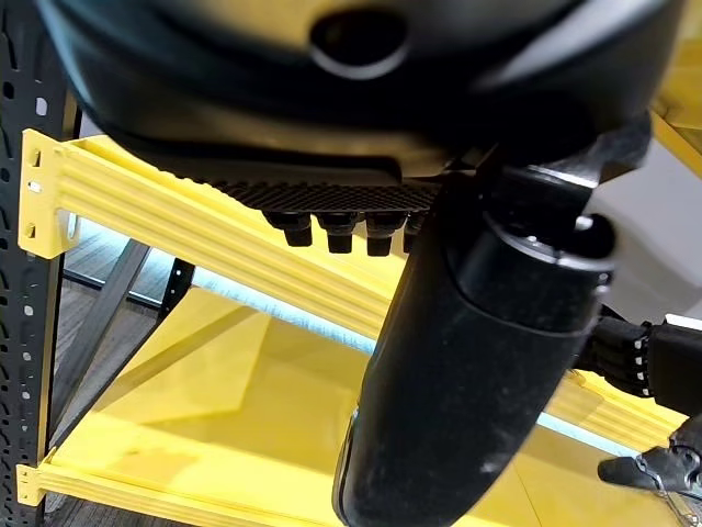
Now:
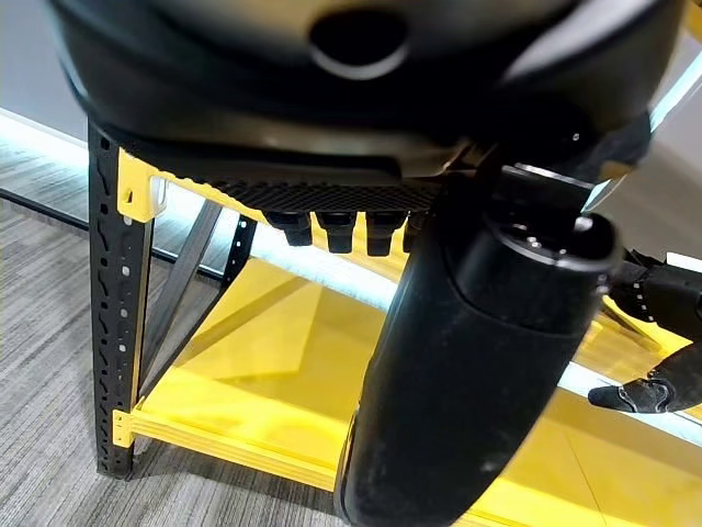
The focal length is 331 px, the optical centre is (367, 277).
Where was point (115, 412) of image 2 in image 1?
[19, 467]
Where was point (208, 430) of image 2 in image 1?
[130, 484]
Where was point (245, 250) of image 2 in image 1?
[185, 279]
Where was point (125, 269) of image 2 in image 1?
[28, 309]
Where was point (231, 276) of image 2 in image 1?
[170, 305]
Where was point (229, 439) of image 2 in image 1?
[154, 493]
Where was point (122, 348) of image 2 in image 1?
[25, 395]
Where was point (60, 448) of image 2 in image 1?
out of view
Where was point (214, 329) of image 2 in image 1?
[143, 367]
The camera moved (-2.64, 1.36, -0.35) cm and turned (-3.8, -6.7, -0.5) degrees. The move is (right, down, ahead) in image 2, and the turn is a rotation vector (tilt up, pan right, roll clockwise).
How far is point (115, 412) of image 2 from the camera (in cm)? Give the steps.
Same point in image 1: (19, 467)
Lens distortion: too large to triangulate
Estimated depth: about 44.3 cm
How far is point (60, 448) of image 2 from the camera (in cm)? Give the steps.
Same point in image 1: out of view, so can't triangulate
Estimated depth: about 49.7 cm
